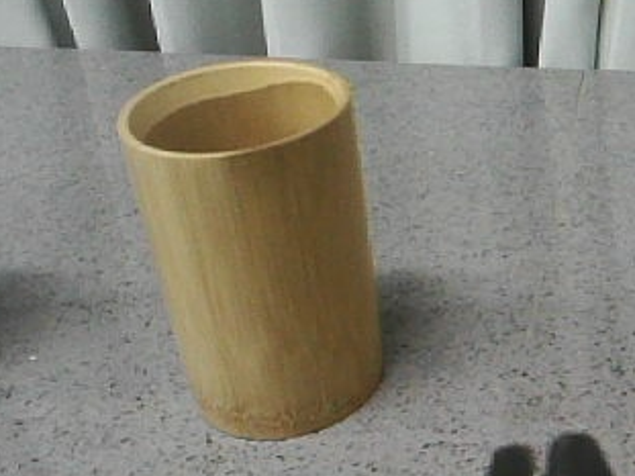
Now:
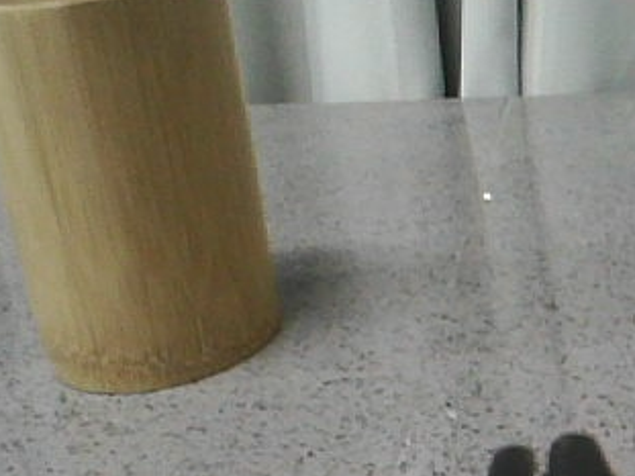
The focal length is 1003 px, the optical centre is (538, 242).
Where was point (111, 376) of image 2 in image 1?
[249, 428]
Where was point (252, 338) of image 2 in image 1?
[362, 391]
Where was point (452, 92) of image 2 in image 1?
[530, 60]
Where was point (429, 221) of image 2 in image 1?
[510, 245]
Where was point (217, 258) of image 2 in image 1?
[338, 337]
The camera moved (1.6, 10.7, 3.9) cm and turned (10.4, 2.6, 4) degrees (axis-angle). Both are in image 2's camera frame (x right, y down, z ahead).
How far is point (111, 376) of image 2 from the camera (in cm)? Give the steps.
Same point in image 1: (249, 428)
Lens distortion: small
Without the rotation = (249, 428) rotated by (-10.4, -2.6, -4) degrees = (203, 653)
Shift in y = 653 − 376 = 277 px
Pixels from centre = 653 − 242 = 411 px
Depth = (focal length × move down − pixels from centre × move ahead) / shift = (1003 × 10.7 − 411 × 3.9) / 277 = (10732.1 − 1602.9) / 277 = 9129.2 / 277 = 33.0 cm
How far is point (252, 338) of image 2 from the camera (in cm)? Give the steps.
Same point in image 1: (362, 391)
Lens distortion: small
Without the rotation = (362, 391) rotated by (-10.4, -2.6, -4) degrees = (323, 601)
Shift in y = 601 − 338 = 263 px
Pixels from centre = 601 − 242 = 359 px
Depth = (focal length × move down − pixels from centre × move ahead) / shift = (1003 × 10.7 − 359 × 3.9) / 263 = (10732.1 − 1400.1) / 263 = 9332 / 263 = 35.5 cm
